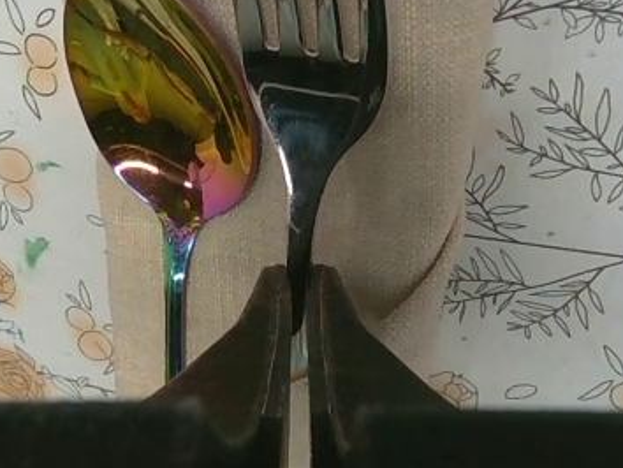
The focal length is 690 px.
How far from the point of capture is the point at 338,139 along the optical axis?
127 millimetres

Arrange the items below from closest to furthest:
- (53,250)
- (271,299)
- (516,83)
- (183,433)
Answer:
(183,433) < (271,299) < (516,83) < (53,250)

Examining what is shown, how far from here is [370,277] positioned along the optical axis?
0.16m

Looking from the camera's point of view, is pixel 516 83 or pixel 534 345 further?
pixel 534 345

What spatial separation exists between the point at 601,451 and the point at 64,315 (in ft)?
0.66

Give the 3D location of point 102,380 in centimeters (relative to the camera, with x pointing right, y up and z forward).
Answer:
(-6.6, -4.6, 22.2)

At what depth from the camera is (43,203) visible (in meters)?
0.20

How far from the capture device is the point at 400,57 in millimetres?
133

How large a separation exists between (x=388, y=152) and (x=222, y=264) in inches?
2.02

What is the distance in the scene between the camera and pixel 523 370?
0.17m

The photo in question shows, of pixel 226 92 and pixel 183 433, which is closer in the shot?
pixel 183 433

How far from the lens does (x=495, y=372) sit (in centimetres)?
17.7

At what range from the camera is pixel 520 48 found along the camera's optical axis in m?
0.14

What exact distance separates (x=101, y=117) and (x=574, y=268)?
0.363 ft

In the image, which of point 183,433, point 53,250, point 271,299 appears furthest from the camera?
point 53,250

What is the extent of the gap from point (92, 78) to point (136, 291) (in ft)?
0.21

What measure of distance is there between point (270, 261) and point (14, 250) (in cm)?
8.9

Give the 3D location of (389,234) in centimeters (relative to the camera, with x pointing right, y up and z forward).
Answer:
(1.8, 0.0, 15.6)

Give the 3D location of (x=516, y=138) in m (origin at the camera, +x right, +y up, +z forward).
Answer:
(0.044, 0.021, 0.148)

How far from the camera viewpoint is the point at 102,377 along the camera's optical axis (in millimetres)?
221

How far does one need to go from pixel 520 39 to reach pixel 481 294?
62 mm

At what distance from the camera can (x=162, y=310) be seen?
18.2cm

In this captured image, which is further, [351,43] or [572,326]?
[572,326]
